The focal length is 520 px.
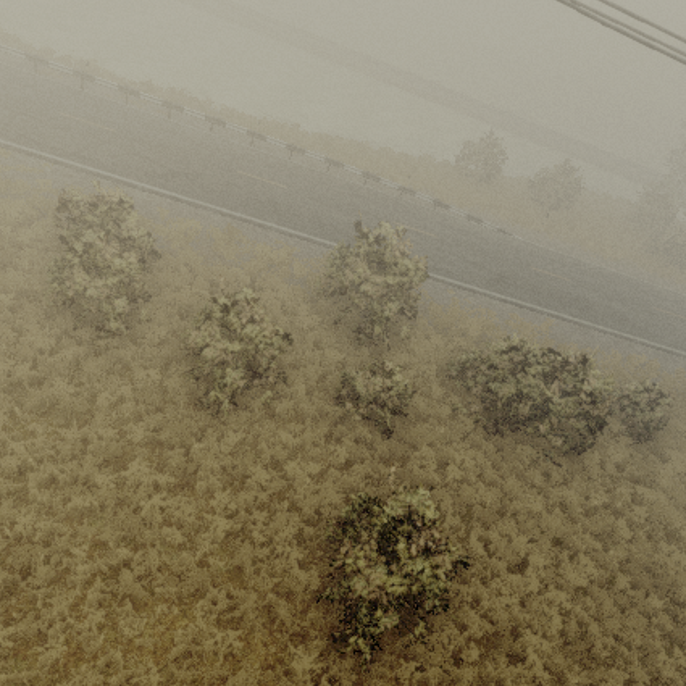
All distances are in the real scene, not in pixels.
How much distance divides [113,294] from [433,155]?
29357 mm

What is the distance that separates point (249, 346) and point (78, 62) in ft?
78.7

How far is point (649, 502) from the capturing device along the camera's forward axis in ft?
48.5

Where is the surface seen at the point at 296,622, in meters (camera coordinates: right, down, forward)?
(-0.81, 5.08, 9.66)

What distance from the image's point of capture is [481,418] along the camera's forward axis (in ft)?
51.2

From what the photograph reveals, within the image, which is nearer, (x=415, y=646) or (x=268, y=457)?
(x=415, y=646)

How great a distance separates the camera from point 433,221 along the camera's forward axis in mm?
25924

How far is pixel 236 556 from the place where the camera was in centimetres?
1033

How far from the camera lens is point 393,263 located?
1561 cm

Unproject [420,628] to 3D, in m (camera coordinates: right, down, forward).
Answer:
(1.57, 5.63, 10.23)

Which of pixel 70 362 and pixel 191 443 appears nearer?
pixel 191 443

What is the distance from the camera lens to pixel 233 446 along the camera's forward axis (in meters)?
12.7

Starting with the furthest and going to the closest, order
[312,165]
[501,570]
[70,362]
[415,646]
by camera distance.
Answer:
[312,165], [70,362], [501,570], [415,646]

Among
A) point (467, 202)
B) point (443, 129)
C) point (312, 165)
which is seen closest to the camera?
point (312, 165)

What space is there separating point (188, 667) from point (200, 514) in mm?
2894

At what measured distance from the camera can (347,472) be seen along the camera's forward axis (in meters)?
12.9

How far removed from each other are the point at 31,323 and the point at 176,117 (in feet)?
55.5

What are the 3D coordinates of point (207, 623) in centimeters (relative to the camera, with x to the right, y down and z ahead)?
(-242, 511, 980)

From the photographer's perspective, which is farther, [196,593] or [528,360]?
[528,360]

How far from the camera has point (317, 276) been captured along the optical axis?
17.2m

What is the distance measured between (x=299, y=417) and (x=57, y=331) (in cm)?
647

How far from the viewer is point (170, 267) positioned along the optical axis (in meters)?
17.2
